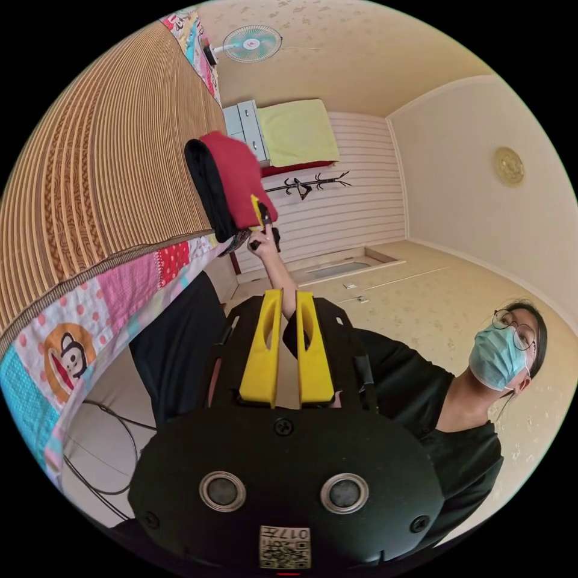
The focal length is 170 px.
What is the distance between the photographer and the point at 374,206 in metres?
2.970

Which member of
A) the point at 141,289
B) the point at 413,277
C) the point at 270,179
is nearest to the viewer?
the point at 141,289

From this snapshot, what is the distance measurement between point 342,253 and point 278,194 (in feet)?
5.737

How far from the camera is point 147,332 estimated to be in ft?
1.139

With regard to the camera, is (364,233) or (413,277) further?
(364,233)

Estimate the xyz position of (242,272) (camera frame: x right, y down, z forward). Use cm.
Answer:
(-96.1, -44.8, 326.2)

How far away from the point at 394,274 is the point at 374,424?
7.845 feet

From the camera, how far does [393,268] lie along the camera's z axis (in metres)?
2.160

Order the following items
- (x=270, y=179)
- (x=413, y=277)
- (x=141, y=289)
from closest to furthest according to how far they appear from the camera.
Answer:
(x=141, y=289) < (x=413, y=277) < (x=270, y=179)

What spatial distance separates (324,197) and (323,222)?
0.493m

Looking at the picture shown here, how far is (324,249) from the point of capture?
132.24 inches

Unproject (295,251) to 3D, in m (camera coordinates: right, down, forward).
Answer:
(0.090, -0.866, 3.349)

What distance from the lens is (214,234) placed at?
69.5 cm

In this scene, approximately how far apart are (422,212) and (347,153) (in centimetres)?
186.1

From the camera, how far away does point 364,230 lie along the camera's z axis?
320.3 cm

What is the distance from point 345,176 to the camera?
2.675 m

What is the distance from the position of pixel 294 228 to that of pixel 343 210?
1.040m

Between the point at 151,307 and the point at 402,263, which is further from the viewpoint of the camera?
the point at 402,263

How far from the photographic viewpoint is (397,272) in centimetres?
203.5

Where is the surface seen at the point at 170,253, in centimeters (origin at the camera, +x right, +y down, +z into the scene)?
(-34.8, -12.1, 41.1)

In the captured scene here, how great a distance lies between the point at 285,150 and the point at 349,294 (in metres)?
2.402

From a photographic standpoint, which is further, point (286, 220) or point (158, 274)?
point (286, 220)

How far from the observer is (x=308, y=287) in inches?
85.64
